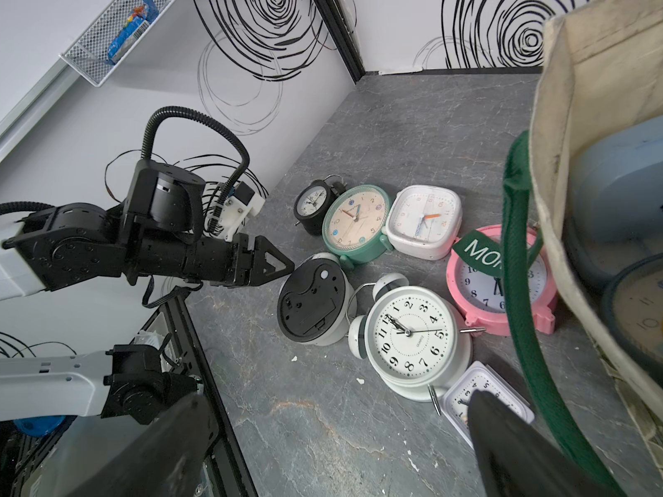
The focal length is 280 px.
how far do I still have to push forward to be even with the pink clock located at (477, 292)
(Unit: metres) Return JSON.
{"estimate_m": 0.193}

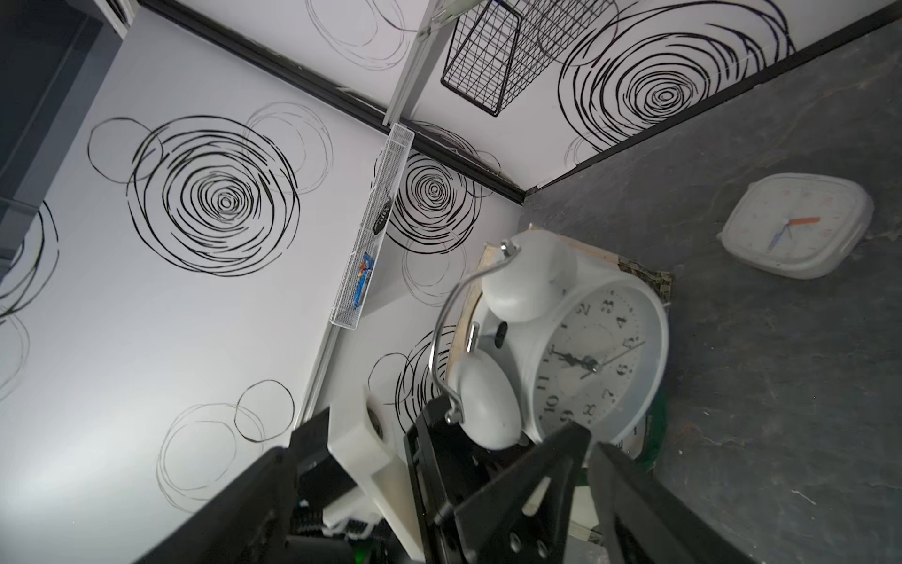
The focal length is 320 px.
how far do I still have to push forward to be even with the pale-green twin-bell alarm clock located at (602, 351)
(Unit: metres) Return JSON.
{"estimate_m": 0.081}

